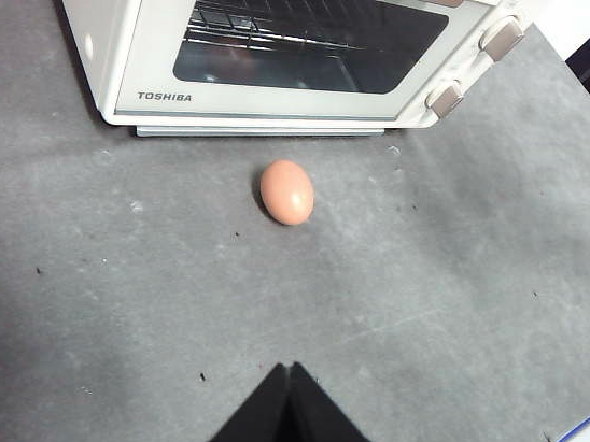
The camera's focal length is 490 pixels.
For the fingers to line up with the egg, the hand should shift 0.3 cm left.
Horizontally, the toaster oven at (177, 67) is offset from the gripper to the left.
Aiming the end effector at the toaster oven requires, in the camera image, a move up.
